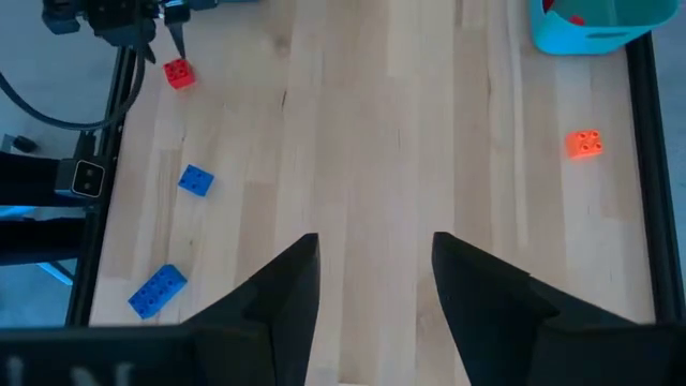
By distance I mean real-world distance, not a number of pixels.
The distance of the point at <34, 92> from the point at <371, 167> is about 1627 mm.
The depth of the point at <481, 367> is 77 mm.
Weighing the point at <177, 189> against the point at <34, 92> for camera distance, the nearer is the point at <177, 189>.
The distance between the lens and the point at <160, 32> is 537 mm.
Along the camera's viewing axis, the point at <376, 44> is 515 mm out.
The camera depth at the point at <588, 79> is 489 mm.
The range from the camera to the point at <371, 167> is 481 mm.
